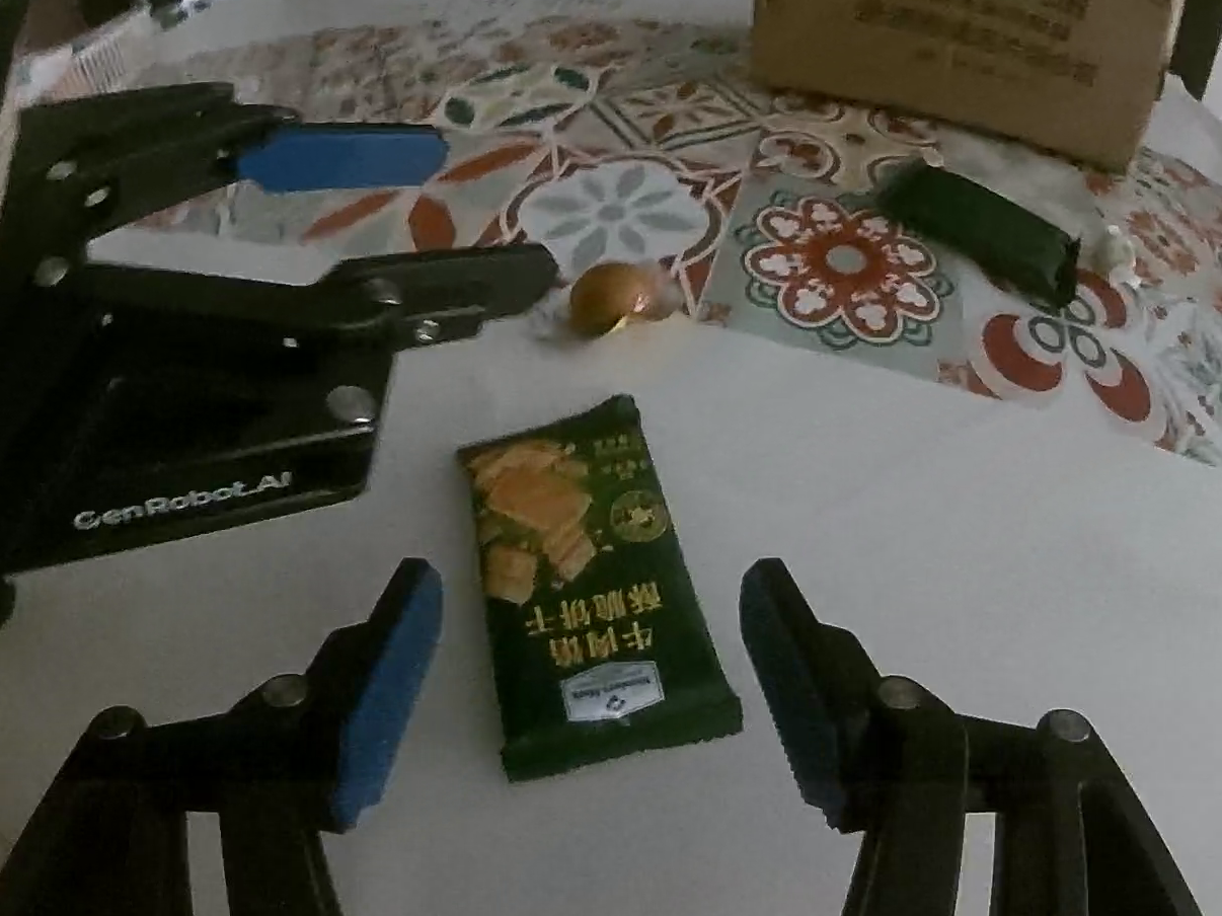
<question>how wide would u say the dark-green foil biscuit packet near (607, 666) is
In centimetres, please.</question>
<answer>Somewhere near 4.5 centimeters.</answer>
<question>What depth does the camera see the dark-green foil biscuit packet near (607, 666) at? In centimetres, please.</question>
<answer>Looks like 12.3 centimeters.</answer>
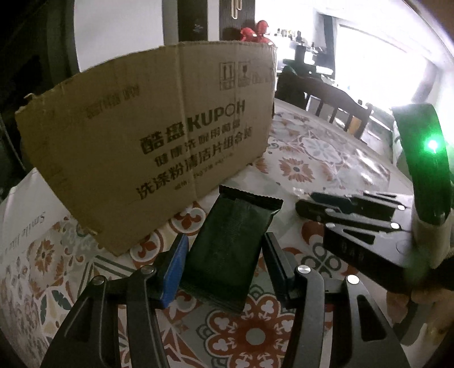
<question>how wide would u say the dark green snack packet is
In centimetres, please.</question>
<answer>Somewhere near 4.5 centimeters.</answer>
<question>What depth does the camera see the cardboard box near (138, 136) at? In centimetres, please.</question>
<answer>Looks like 9.6 centimeters.</answer>
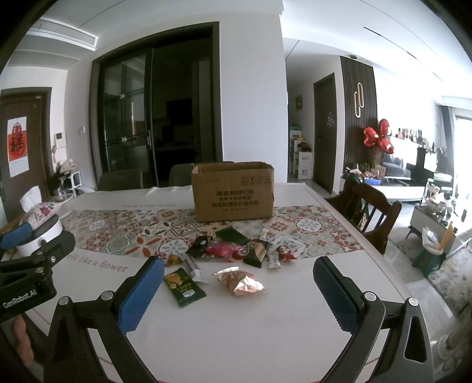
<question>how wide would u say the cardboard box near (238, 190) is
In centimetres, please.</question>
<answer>Somewhere near 22.8 centimeters.</answer>
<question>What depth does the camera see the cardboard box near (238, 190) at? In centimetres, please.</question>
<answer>Looks like 50.9 centimeters.</answer>
